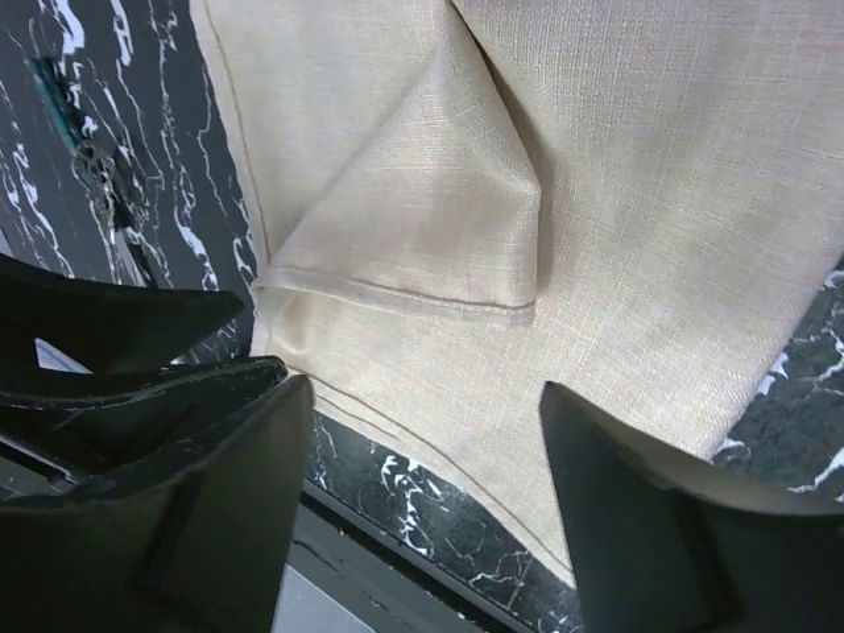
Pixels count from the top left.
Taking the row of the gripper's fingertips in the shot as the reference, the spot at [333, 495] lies below it.
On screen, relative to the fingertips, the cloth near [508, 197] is higher.
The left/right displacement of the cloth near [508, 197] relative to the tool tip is 3.0 centimetres to the right.
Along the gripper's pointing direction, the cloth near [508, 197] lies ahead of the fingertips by 6.8 centimetres.
